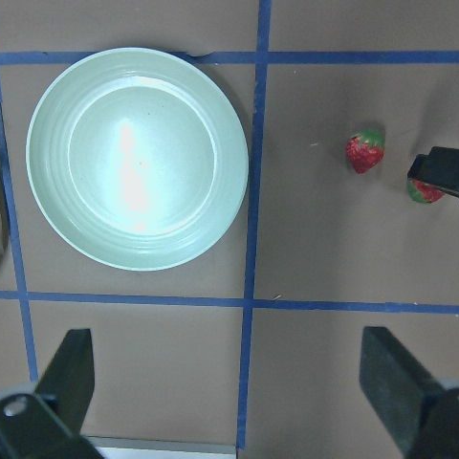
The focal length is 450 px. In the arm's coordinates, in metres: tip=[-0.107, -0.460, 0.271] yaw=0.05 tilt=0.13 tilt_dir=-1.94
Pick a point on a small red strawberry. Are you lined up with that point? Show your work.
Small red strawberry: at (365, 145)
Where the gripper would land: (227, 180)
Offset right in the picture: about 0.115 m
Offset up in the picture: about 0.030 m
Picture right, in the arm's axes = (cos(yaw), sin(yaw)) = (cos(0.05), sin(0.05)) = (0.999, 0.050)
Picture up, in the arm's axes = (-sin(yaw), cos(yaw)) = (-0.050, 0.999)
Move = offset right * picture right + offset up * picture up = 0.115 * (0.999, 0.050) + 0.030 * (-0.050, 0.999) = (0.113, 0.036) m
Goal = tip + move = (-0.107, -0.460) + (0.113, 0.036) = (0.006, -0.424) m
Distance to move = sqrt(0.113^2 + 0.036^2) = 0.119 m
Lined up (within 0.02 m)? 0.119 >= 0.02, so no
